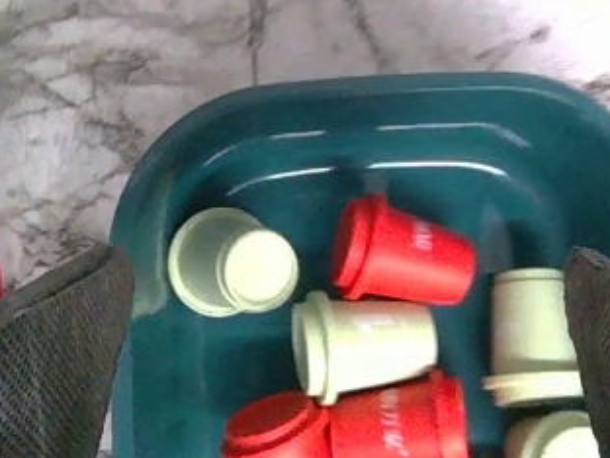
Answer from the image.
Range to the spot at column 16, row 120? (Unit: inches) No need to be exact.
Approximately 11 in

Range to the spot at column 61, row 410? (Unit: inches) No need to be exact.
Approximately 5 in

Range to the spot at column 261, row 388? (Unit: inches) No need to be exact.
Approximately 11 in

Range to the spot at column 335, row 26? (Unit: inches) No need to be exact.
Approximately 11 in

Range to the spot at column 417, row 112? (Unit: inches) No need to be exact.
Approximately 9 in

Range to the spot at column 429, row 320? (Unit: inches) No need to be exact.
Approximately 10 in

